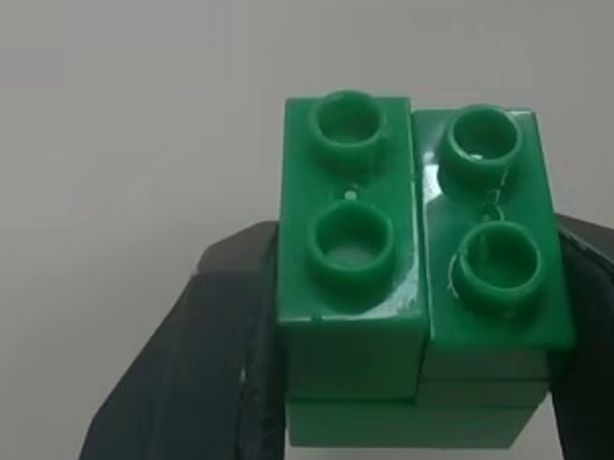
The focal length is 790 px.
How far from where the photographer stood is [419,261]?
85 millimetres

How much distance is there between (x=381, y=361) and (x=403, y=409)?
0.039 ft

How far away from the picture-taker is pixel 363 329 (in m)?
0.082

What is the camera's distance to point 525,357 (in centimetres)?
8.3

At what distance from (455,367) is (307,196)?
25mm

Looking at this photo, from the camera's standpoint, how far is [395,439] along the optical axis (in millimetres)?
99

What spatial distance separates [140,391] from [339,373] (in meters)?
0.028

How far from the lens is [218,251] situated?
8.8 centimetres

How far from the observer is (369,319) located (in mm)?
81

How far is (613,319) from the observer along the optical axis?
0.073 metres

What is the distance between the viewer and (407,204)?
3.50 inches

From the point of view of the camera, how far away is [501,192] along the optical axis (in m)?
0.090

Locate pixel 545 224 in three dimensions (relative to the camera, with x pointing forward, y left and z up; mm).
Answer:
(88, -27, 1)

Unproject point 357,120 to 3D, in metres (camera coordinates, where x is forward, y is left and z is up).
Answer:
(0.095, -0.006, 0.013)

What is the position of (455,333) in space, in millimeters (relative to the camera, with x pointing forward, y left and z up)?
(82, -15, -11)
